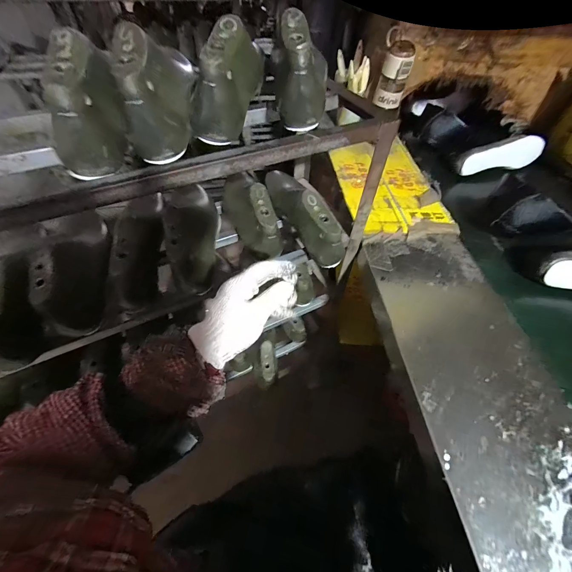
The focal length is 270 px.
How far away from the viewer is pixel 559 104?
0.762 meters

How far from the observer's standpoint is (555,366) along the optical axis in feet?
1.780

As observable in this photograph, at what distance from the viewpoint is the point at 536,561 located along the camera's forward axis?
28.5cm

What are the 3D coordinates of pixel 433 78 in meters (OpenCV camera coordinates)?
(0.397, -0.560, 0.731)

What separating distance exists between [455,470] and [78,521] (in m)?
0.380

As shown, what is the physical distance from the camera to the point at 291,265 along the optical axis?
0.344 meters

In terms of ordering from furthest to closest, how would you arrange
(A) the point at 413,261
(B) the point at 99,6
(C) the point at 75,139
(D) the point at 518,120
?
(B) the point at 99,6 > (D) the point at 518,120 > (A) the point at 413,261 > (C) the point at 75,139

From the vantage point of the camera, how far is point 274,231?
437 millimetres

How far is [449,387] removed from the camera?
1.267 ft

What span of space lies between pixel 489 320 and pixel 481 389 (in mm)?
131

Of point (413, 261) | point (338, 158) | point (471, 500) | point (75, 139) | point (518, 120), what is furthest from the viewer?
point (518, 120)

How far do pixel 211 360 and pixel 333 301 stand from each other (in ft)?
1.499

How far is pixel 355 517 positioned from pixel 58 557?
1.523 ft

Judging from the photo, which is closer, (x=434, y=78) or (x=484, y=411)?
(x=484, y=411)

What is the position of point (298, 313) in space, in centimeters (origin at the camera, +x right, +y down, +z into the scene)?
(3.1, 6.8, 67.8)

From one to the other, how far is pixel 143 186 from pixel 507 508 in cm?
54.2

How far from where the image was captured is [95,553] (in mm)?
156

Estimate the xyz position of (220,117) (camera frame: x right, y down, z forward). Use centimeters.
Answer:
(-7.3, -18.7, 30.1)

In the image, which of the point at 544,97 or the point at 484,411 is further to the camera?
the point at 544,97

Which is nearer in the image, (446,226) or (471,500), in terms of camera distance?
(471,500)

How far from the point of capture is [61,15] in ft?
3.760

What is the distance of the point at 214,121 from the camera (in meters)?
0.301
